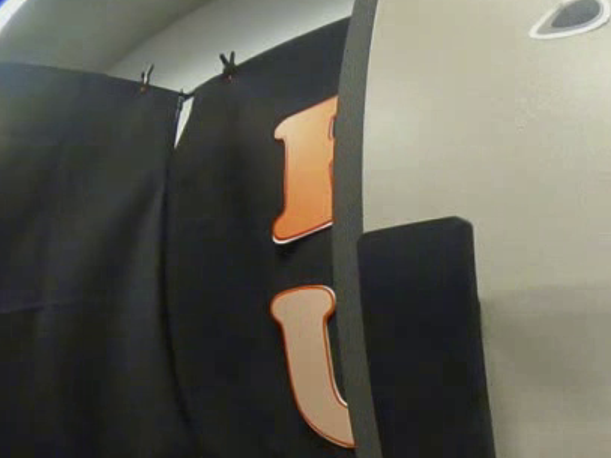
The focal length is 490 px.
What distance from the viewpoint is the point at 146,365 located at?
2.786 ft

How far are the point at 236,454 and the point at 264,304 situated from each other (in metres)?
0.279

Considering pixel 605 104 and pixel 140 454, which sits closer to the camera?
pixel 605 104

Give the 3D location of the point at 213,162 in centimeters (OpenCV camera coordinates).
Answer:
(-18.0, -14.5, 91.0)

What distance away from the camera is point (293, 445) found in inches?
27.41

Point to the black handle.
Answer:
(439, 442)

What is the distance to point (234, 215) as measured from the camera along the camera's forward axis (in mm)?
845

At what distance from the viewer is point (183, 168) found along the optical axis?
958 mm

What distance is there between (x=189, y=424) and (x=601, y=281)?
82.5 centimetres

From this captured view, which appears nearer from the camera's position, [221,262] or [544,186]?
[544,186]

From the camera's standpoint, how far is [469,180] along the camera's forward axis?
15.5 cm

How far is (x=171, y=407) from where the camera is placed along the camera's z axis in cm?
81.3

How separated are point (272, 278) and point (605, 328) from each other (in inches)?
26.74

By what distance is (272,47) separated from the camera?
951mm

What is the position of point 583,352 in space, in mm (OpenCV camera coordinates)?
(78, 39, 118)

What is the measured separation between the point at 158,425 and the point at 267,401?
0.244 meters

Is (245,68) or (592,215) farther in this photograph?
(245,68)

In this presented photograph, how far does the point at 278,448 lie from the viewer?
27.84 inches
